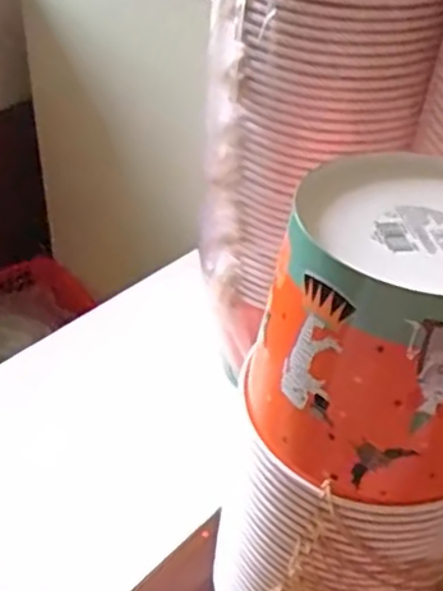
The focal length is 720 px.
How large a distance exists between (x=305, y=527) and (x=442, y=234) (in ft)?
0.589

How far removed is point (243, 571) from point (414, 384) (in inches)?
8.82

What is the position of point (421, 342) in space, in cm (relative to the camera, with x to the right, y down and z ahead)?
(9.1, 2.2, 33.0)

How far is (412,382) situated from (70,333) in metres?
0.527

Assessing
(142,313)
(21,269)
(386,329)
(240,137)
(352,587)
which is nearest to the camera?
(386,329)

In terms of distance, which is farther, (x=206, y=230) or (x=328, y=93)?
(x=206, y=230)

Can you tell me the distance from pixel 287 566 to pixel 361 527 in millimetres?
63

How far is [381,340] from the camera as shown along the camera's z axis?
33.7 centimetres

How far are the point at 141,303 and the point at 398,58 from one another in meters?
0.448

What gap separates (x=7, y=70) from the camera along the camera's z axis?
137.1 centimetres

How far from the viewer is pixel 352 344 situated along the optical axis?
0.346 m

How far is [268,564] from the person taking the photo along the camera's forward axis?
1.479 ft

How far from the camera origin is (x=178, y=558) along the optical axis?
57.7cm

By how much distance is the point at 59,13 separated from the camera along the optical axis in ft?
3.950

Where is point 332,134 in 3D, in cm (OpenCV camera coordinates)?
(8.3, -12.0, 54.5)

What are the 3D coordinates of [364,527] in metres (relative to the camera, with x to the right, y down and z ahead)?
(0.078, 0.128, 0.395)

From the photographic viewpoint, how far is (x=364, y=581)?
429mm

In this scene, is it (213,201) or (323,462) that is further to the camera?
(213,201)

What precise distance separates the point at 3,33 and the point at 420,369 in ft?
3.809

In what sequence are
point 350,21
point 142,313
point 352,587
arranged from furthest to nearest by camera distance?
point 142,313
point 350,21
point 352,587

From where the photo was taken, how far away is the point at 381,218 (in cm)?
38.4

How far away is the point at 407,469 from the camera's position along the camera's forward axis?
0.377 metres

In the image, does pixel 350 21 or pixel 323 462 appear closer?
pixel 323 462
